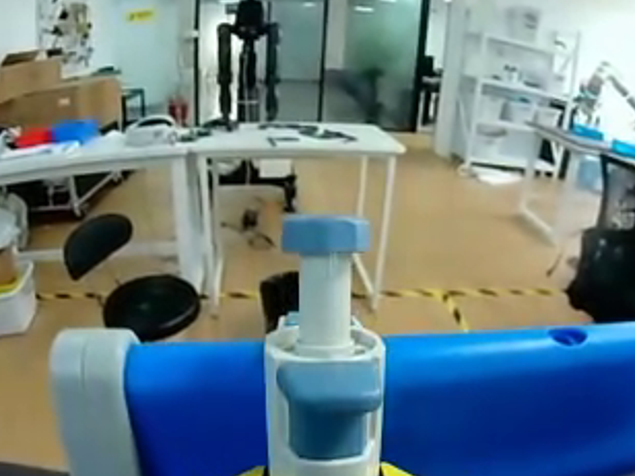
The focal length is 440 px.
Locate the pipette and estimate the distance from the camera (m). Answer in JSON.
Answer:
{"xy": [328, 406], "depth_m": 0.077}

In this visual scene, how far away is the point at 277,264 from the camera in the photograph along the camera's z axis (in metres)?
2.288

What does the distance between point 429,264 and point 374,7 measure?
4.125 m

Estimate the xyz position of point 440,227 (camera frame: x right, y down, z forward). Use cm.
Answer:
(82.2, -8.2, 287.4)

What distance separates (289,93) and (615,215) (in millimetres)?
4823

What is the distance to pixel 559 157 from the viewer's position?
4296mm

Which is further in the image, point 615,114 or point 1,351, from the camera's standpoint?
point 615,114

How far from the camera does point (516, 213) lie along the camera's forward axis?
10.794 feet

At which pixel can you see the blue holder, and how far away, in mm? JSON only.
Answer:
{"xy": [549, 406], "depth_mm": 117}

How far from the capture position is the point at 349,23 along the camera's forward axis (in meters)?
5.137

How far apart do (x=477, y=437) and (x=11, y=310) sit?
2.011 metres

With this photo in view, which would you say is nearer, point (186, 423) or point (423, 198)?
point (186, 423)

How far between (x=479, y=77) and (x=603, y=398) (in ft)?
14.608

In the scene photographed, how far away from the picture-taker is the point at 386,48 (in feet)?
17.432

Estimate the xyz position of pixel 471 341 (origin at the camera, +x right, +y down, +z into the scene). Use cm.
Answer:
(4.5, 2.9, 12.0)

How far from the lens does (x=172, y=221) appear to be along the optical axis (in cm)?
275.4

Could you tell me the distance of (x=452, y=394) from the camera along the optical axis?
0.371 ft

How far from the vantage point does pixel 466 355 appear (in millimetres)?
116
